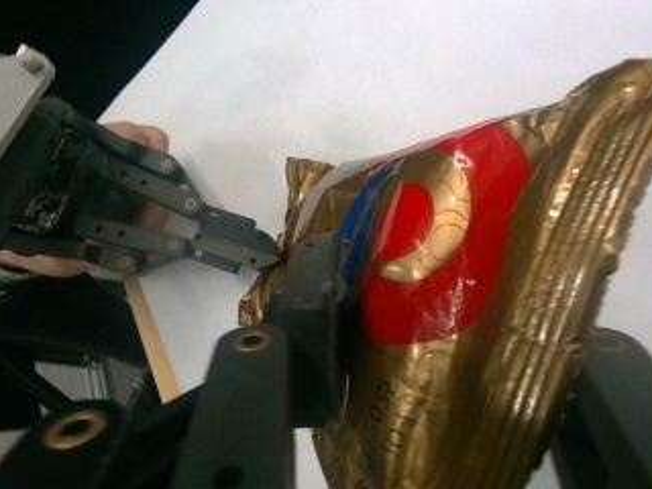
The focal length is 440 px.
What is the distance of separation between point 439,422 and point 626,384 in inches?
1.11

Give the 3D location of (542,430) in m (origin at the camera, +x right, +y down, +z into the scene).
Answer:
(0.031, 0.026, 0.060)

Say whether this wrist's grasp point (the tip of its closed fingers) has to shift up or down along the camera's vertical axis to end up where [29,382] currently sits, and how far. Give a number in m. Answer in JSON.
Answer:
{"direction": "down", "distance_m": 0.354}

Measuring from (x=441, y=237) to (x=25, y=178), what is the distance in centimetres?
19.4

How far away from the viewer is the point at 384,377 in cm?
7.4

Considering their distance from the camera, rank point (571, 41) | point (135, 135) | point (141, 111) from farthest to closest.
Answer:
point (141, 111) → point (135, 135) → point (571, 41)

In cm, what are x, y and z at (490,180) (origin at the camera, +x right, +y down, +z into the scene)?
(2.6, -1.0, 6.7)

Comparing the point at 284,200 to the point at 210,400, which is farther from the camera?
the point at 284,200

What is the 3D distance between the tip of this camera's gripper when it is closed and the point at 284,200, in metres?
0.138

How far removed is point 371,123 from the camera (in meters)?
0.219

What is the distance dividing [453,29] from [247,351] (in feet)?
0.644

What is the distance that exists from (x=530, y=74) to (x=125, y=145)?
0.181 meters

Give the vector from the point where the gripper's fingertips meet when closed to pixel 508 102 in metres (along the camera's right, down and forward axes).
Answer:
(0.058, -0.067, 0.067)

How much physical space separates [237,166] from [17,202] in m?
0.112

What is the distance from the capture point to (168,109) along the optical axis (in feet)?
1.120

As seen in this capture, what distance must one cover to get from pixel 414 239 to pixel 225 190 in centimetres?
21.5

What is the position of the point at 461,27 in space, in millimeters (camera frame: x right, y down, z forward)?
(65, -104, 206)

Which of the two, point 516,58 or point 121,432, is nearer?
point 121,432

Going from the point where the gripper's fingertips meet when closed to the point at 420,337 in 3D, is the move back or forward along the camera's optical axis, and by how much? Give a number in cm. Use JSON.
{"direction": "back", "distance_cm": 4.2}

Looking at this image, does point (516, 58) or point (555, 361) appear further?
point (516, 58)

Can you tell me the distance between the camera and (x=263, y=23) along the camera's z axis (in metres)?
0.305

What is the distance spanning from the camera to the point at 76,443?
0.195ft

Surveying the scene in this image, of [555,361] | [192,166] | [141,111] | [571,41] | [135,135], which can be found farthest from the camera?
[141,111]

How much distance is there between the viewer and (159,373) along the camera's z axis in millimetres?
254

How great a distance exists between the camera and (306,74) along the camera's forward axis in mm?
262

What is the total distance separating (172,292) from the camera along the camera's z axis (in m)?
0.270

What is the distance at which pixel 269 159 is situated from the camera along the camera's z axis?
257mm
